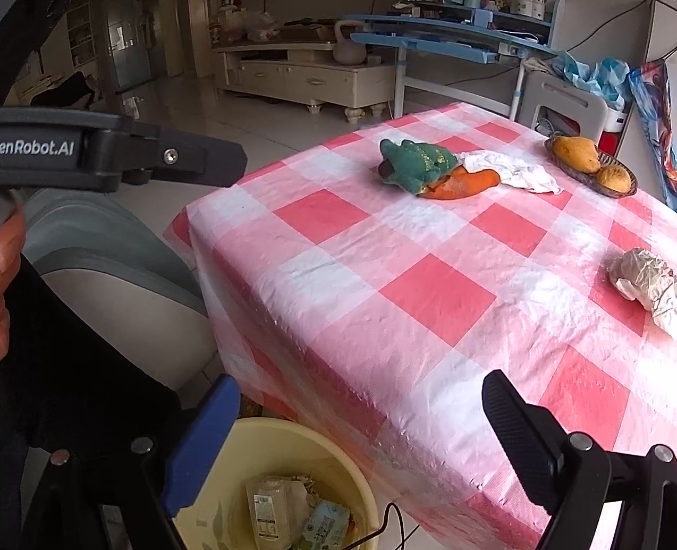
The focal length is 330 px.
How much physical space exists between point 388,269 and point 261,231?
9.6cm

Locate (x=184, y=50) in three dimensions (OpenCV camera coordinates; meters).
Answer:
(-2.073, -2.942, 3.188)

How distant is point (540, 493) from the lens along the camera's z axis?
60 mm

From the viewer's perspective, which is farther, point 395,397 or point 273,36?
point 273,36

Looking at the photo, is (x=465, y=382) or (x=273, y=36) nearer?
(x=465, y=382)

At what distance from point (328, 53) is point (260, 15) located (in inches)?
35.18

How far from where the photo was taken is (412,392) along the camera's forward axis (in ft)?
0.48

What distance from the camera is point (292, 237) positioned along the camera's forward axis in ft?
0.75

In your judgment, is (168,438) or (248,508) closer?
(168,438)

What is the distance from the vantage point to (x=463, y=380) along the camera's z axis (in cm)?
14.9

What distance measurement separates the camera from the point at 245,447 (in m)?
0.34

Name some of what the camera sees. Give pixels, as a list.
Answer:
- black cable (361, 542)

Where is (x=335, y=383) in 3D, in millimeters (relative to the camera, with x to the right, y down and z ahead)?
(-2, 56, 161)

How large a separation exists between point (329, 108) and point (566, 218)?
1764 millimetres

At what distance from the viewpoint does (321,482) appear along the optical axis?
0.41 metres

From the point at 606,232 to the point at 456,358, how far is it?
0.24 m

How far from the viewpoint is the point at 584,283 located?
7.74 inches

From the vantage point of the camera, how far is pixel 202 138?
0.351 feet
